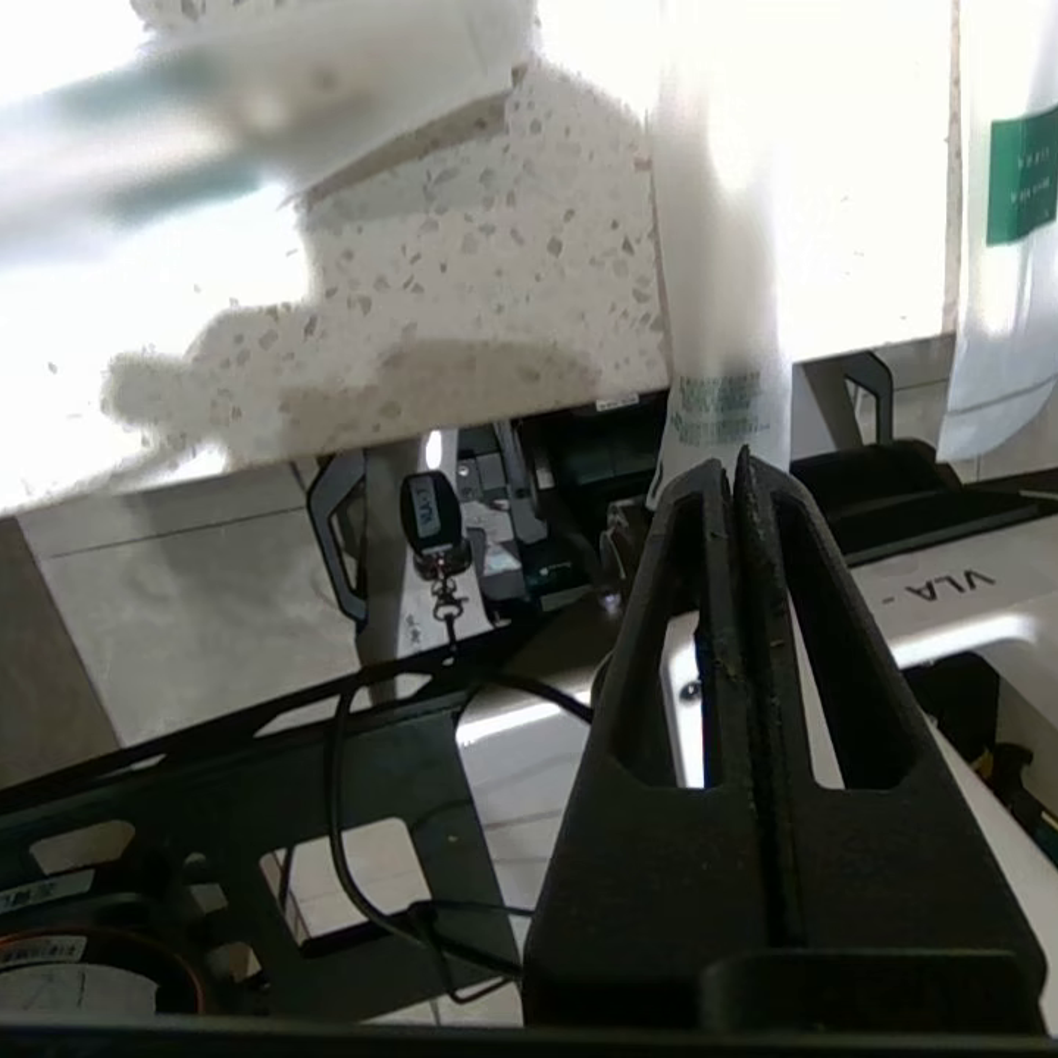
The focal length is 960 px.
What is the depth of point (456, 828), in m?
0.369
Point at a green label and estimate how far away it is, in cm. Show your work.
Pixel: (1011, 219)
Edge pixels: (1023, 238), (1028, 115)
Span in the image = sqrt((1028 - 1023)^2 + (238 - 115)^2) = 123 px
Physical span ≈ 2.8 cm
Depth = focal length * physical span / span in the image = 960 * 2.8 / 123 = 21.9 cm
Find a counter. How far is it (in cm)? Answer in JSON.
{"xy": [478, 309], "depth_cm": 21.7}
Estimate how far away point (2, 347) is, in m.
0.193
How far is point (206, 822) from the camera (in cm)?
34.5
